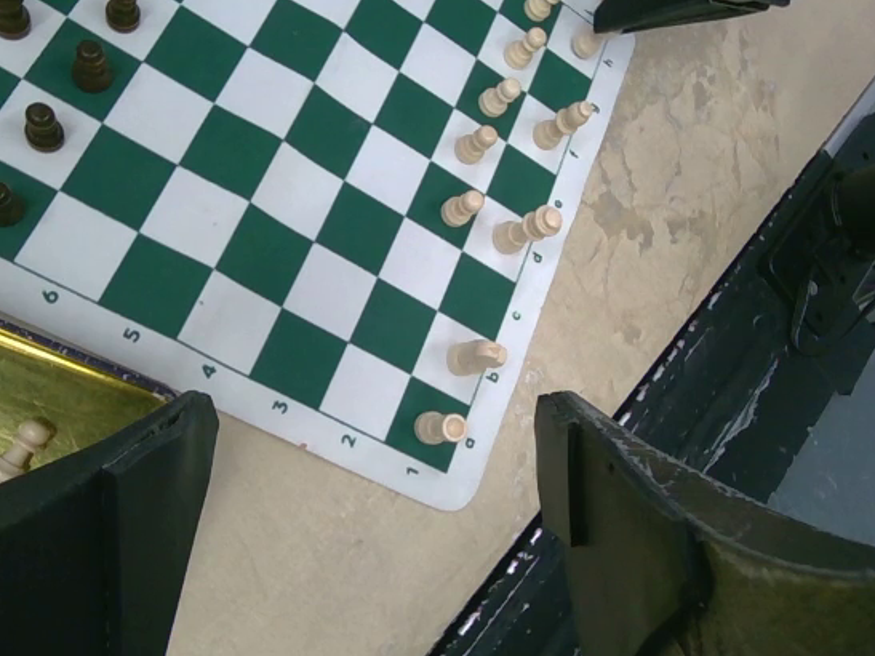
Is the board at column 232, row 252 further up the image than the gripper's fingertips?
Yes

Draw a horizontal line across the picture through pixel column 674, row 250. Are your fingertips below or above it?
Below

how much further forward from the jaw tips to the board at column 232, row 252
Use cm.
About 15.0 centimetres

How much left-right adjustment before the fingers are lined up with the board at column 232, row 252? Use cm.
Left by 8.0 centimetres

